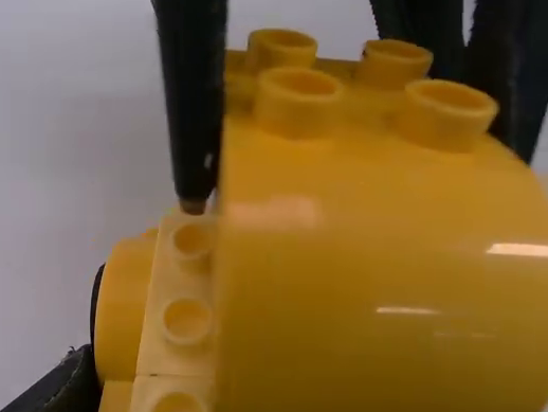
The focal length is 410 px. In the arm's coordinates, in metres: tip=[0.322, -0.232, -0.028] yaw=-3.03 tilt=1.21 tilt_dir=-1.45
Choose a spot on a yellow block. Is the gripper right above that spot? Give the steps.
Yellow block: pixel (384, 253)
Spot straight below the gripper: (224, 370)
Error right in the picture ≈ 0.015 m
Error up in the picture ≈ -0.018 m (measured parallel to the ground, though from here the point appears above the landing spot)
Picture right, in the arm's axes = (cos(yaw), sin(yaw)) = (cos(-3.03), sin(-3.03)) = (-0.994, -0.111)
Picture up, in the arm's axes = (-sin(yaw), cos(yaw)) = (0.111, -0.994)
Move = error right × picture right + error up × picture up = 0.015 × (-0.994, -0.111) + (-0.018) × (0.111, -0.994) = (-0.017, 0.016) m
Goal = tip + move = (0.322, -0.232) + (-0.017, 0.016) = (0.305, -0.216) m
Distance to move = √((-0.017)² + 0.016²) = 0.023 m
Lined up (within 0.02 m)? 0.023 ≥ 0.02, so no
